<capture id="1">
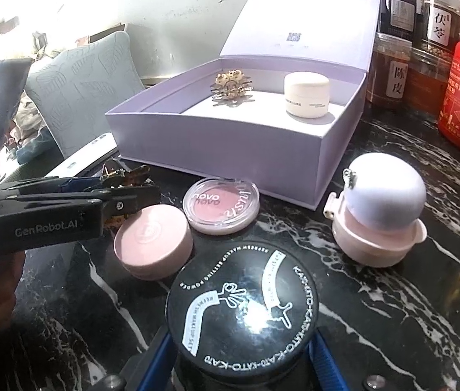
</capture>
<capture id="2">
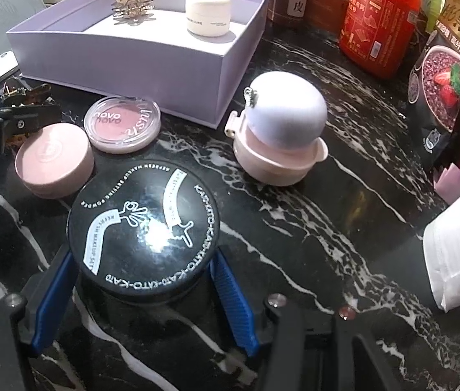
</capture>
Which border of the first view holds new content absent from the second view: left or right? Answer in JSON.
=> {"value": "left"}
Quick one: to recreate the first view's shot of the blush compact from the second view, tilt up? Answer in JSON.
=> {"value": "yes"}
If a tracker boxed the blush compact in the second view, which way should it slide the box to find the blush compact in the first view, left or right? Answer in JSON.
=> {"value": "right"}
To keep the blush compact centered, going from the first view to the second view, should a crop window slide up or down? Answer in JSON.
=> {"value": "up"}
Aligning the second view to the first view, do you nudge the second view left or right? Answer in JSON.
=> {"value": "right"}
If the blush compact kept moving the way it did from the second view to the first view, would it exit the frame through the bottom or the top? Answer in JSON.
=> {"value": "the bottom"}
